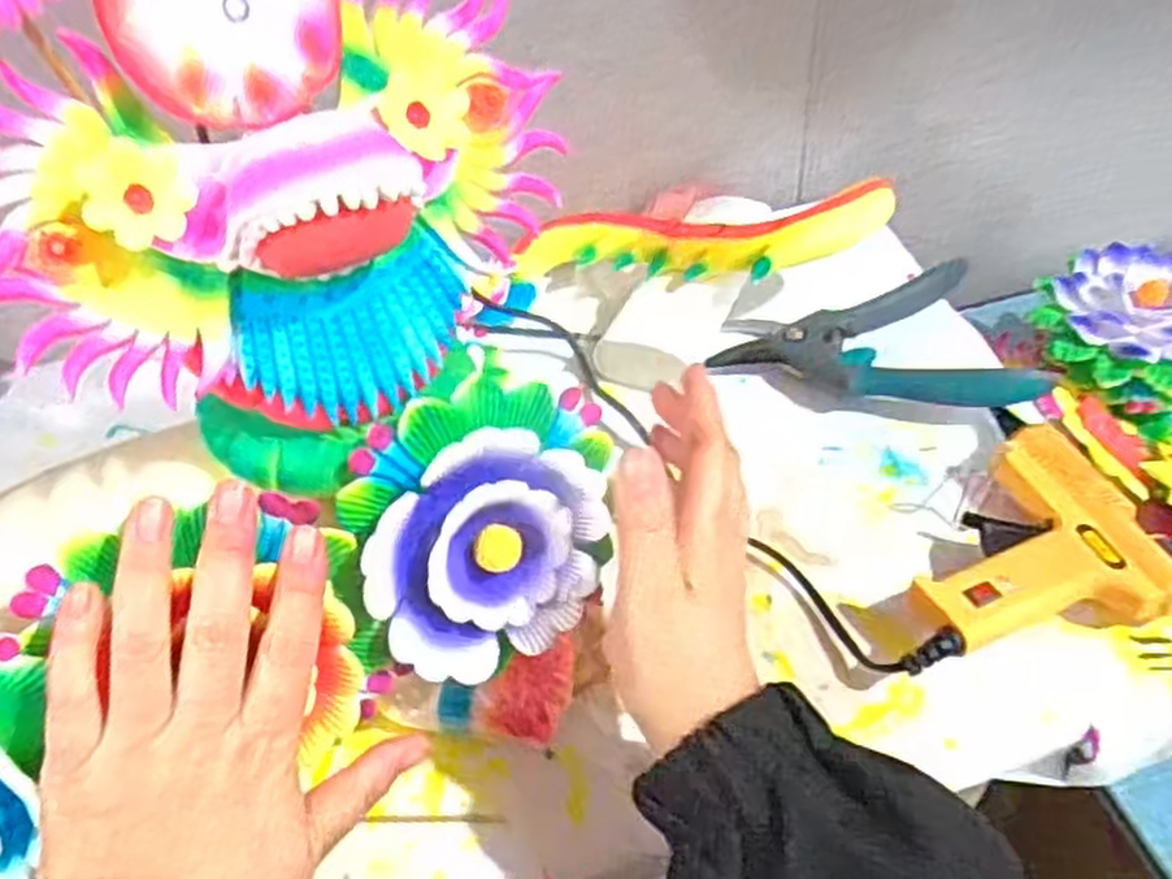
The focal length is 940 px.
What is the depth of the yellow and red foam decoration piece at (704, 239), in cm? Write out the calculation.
Edges: (515, 262), (890, 218)
True span across the view ≈ 23.6 cm
Span in pixels = √((890 - 515)² + (262 - 218)²) = 378 px
Depth = focal length × true span / span in pixels = 940 × 23.6 / 378 = 58.7 cm
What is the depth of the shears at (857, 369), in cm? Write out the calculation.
Edges: (713, 355), (1051, 391)
True span across the view ≈ 20.5 cm
Span in pixels = √((1051 - 713)² + (391 - 355)²) = 340 px
Depth = focal length × true span / span in pixels = 940 × 20.5 / 340 = 56.7 cm
